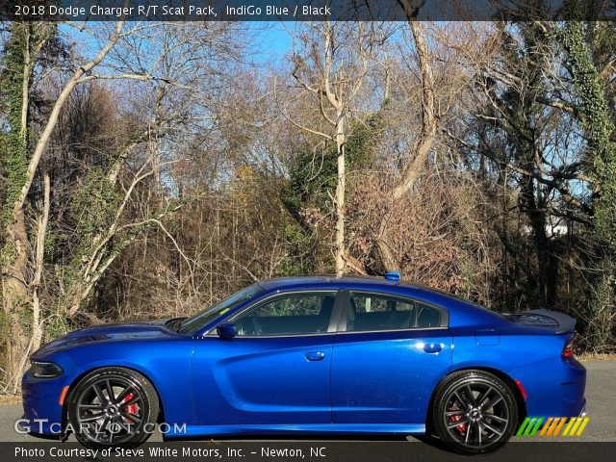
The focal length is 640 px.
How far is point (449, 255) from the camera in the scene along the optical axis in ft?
43.3

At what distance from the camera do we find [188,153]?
1669cm

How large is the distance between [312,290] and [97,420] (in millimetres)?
2010

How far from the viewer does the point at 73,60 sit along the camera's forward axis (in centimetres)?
1536

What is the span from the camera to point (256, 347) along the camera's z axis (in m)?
5.11

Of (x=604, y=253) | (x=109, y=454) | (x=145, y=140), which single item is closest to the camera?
(x=109, y=454)

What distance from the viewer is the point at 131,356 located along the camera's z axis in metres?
5.04

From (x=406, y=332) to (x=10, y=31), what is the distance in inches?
501

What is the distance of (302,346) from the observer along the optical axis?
5.11m

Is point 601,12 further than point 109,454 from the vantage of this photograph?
Yes

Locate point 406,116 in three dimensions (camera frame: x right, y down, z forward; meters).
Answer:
(2.63, -3.04, 16.91)

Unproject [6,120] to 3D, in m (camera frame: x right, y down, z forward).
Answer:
(-7.06, -2.58, 14.88)

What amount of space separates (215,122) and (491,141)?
32.0ft

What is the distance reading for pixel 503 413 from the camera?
202 inches

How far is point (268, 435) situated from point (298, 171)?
477 inches

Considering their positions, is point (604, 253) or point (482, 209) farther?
point (482, 209)

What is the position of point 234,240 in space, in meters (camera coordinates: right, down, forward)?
(-2.02, 0.25, 17.41)

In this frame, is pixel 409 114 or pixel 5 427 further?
pixel 409 114

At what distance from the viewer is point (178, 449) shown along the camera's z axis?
200 inches

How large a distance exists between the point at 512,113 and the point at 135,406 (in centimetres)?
1669

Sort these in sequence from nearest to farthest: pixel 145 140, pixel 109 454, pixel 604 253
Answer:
pixel 109 454 < pixel 604 253 < pixel 145 140

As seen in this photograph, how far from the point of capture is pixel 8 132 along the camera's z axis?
1483 centimetres

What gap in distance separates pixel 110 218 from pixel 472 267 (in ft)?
28.0
